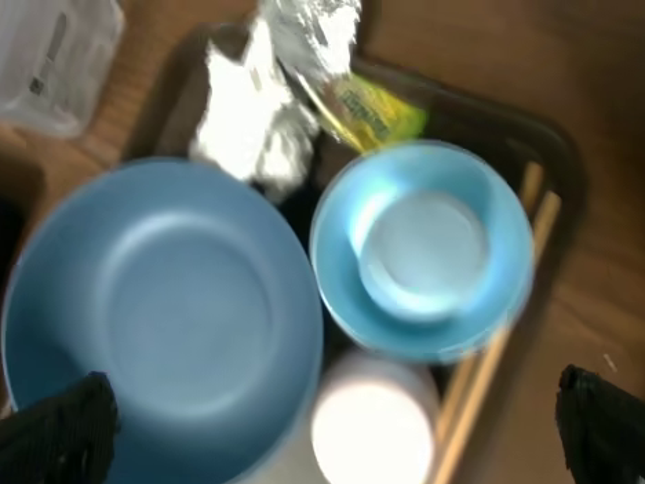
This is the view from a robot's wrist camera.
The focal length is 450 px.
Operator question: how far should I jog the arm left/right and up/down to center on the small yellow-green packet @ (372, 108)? 0.029 m to the right, then 0.031 m up
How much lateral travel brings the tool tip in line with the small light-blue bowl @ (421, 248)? 0.043 m to the right
